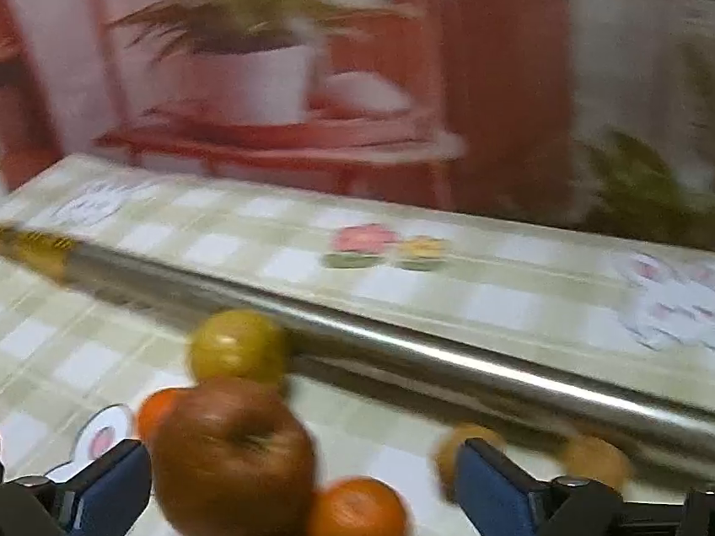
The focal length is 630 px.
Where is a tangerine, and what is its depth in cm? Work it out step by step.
Pixel: (357, 520)
Edge pixels: (308, 534), (410, 534)
Apparent size = 410 - 308 = 102 px
Actual size: about 3.7 cm
Distance from the camera = focal length * actual size / apparent size = 630 * 3.7 / 102 = 22.9 cm
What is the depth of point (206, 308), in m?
0.358
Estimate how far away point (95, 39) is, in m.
0.719
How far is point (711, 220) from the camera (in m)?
0.515
